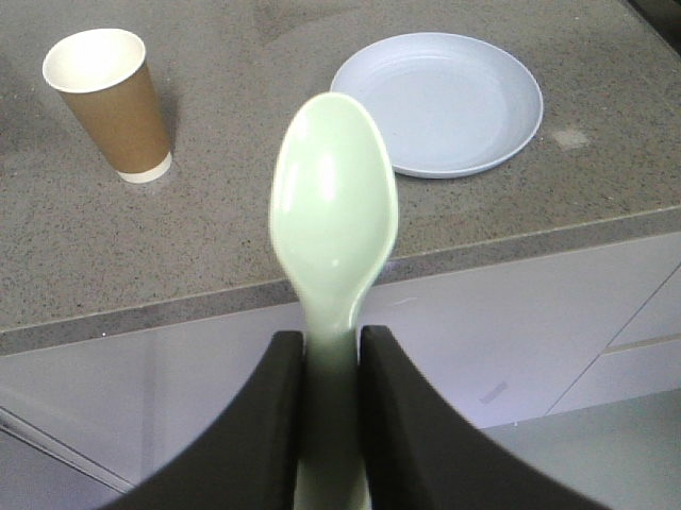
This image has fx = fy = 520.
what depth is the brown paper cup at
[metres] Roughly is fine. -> 0.49 m
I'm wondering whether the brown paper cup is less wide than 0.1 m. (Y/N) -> Y
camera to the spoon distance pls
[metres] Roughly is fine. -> 0.13 m
